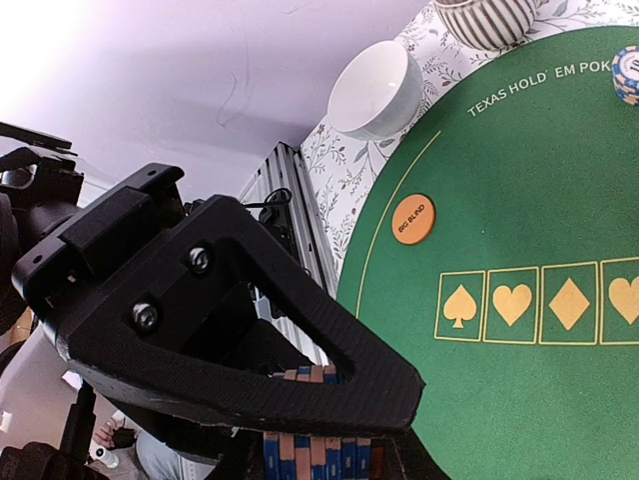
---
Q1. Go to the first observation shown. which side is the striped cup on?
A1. right

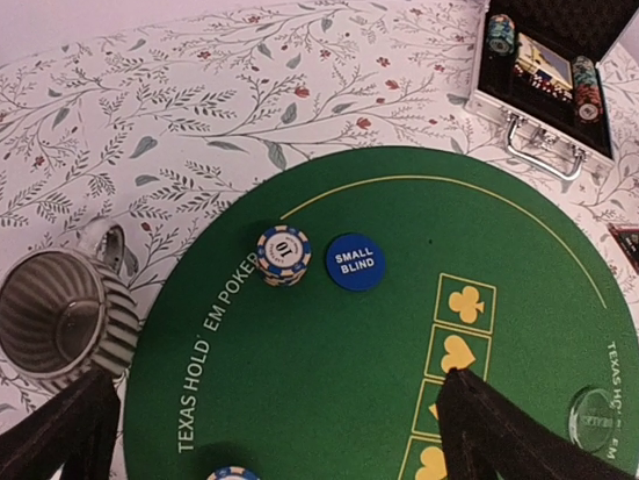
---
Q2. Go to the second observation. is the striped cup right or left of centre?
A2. left

